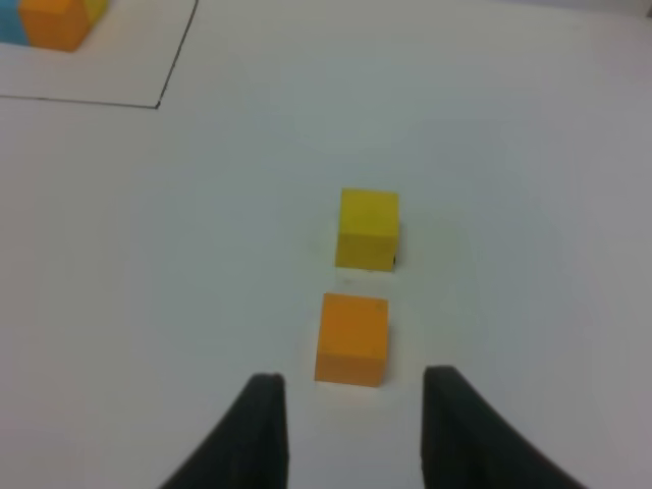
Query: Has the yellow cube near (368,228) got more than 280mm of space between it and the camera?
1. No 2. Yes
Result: 2
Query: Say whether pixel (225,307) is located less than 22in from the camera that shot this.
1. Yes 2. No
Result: 1
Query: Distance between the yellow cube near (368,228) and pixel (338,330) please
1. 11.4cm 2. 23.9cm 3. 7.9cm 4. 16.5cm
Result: 3
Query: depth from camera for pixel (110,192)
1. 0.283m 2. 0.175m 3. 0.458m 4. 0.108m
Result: 3
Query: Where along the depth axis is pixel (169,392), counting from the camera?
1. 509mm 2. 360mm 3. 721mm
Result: 2
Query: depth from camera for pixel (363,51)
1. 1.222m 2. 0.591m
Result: 2
